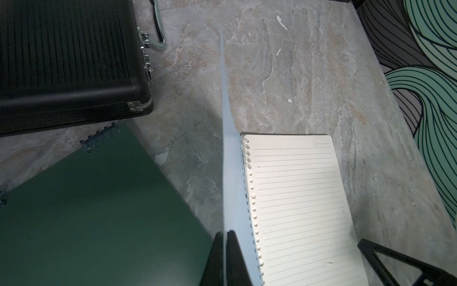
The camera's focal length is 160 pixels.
**Turned upside down by a half turn, would the image show the black case at column 75, row 68 in its left half?**
No

**In image pixel coordinates, with x growing rightward, does the dark green notebook at column 99, row 223 have a smaller x value than the beige notebook at column 305, row 238?**
Yes

**If the image is turned a quarter turn counterclockwise, does the dark green notebook at column 99, row 223 end up higher or lower than the beige notebook at column 305, row 238?**
Lower

